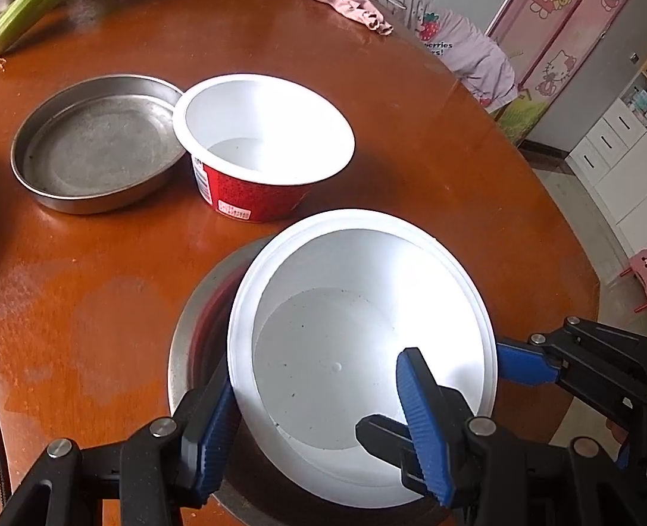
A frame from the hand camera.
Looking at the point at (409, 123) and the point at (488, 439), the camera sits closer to the point at (488, 439).
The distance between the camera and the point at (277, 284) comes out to 13.2 cm.
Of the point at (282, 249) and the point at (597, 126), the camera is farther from the point at (597, 126).
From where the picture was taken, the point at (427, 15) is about 104.9 cm away.
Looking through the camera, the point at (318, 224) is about 13.2 cm away.
